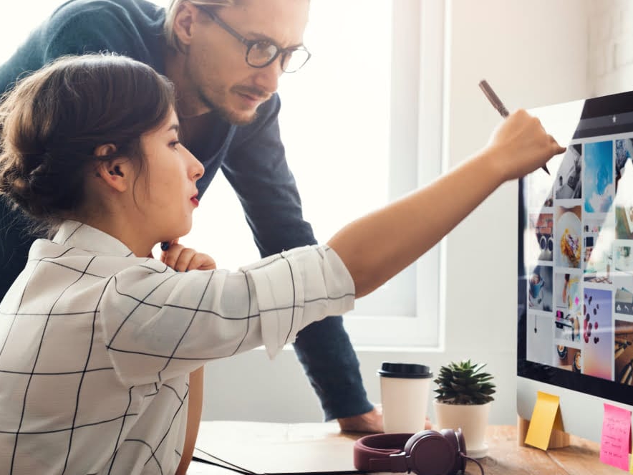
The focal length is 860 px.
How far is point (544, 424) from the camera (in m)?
1.37
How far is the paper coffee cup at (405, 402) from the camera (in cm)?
152.7
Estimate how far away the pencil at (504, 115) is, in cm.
119.1
